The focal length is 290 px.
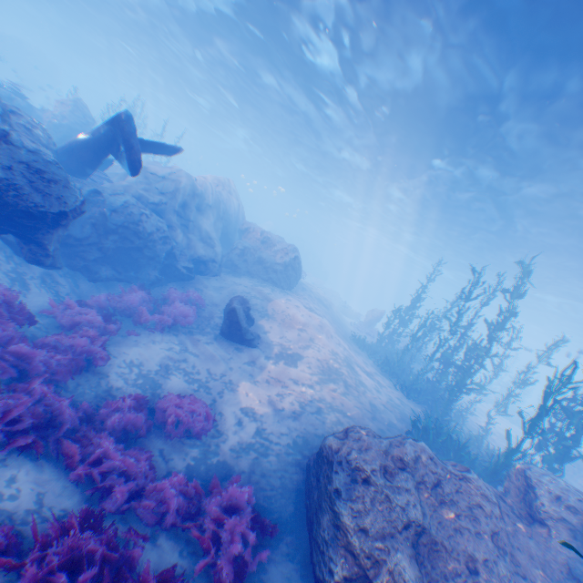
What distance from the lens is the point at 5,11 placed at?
150 ft

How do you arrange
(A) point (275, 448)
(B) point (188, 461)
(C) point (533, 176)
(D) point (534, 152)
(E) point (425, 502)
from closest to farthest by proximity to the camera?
(E) point (425, 502), (B) point (188, 461), (A) point (275, 448), (D) point (534, 152), (C) point (533, 176)

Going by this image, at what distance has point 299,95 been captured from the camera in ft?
66.1

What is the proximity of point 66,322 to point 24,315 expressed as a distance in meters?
1.40

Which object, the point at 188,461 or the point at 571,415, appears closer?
the point at 188,461

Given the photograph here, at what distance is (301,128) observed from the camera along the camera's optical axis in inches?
988

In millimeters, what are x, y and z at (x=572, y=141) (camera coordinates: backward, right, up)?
(-11758, 11335, 6044)

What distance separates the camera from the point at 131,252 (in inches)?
504

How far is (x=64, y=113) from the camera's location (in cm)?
1770

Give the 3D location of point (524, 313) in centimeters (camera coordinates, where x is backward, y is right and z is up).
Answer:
(-4228, 3376, -324)

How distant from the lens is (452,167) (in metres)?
18.0

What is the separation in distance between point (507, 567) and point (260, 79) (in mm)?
26460

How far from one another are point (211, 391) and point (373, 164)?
22.0m

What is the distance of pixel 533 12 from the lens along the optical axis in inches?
335

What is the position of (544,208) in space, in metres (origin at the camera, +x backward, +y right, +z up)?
(-16.78, 14.55, 4.80)

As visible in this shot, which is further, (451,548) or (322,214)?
(322,214)

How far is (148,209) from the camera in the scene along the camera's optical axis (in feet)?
42.2

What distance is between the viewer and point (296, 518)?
6.10m

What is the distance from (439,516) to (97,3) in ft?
127

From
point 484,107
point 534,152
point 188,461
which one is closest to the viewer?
point 188,461

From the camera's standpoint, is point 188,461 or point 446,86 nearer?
point 188,461

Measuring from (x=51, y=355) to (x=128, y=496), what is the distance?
3784 millimetres

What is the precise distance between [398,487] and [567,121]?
14.4 metres
